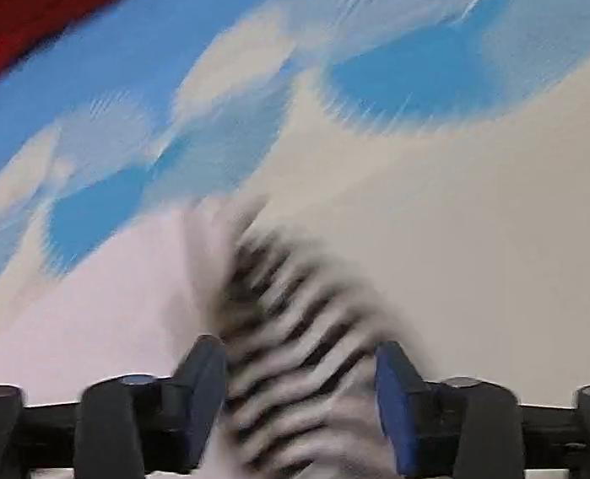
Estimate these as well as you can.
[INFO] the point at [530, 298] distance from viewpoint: 31 cm
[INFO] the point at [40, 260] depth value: 57 cm
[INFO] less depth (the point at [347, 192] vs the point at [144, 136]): the point at [347, 192]
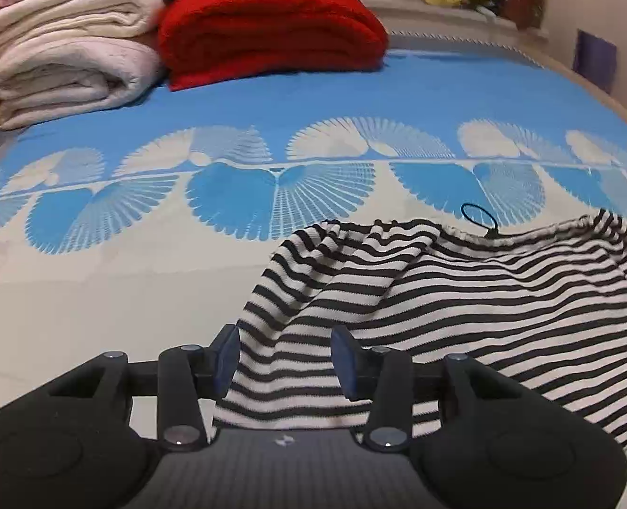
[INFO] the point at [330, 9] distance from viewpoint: 69 cm
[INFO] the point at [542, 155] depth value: 57 cm
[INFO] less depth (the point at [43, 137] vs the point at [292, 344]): the point at [292, 344]
